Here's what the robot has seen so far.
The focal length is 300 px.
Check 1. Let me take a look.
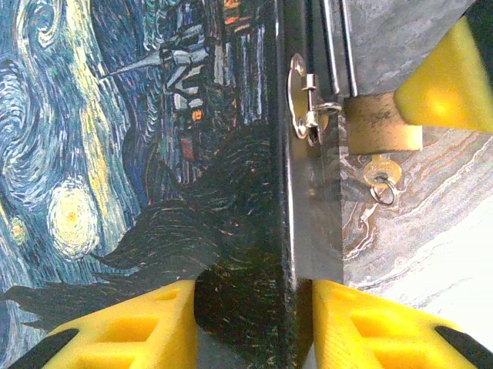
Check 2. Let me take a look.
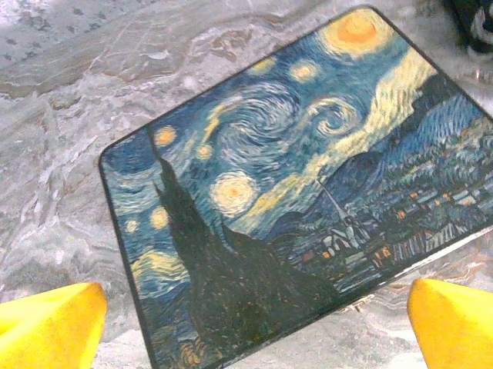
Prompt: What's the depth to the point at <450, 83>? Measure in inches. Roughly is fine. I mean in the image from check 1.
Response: 3

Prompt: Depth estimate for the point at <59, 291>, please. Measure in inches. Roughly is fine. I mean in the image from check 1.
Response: 4

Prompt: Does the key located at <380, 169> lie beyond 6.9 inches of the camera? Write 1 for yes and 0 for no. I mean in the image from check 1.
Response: 0

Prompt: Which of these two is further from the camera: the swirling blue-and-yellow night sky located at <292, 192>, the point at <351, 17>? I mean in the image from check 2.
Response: point at <351, 17>

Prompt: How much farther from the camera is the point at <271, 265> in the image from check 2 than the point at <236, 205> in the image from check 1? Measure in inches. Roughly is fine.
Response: 4

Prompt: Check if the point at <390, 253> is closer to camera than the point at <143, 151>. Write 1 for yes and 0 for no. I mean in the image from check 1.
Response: 0

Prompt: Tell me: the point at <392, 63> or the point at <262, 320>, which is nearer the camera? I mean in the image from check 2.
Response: point at <262, 320>

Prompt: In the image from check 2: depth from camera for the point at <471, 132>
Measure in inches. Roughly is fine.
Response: 7

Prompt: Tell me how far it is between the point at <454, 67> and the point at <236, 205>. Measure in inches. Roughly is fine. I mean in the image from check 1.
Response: 3

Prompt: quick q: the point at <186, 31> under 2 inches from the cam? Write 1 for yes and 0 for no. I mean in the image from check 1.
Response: 0

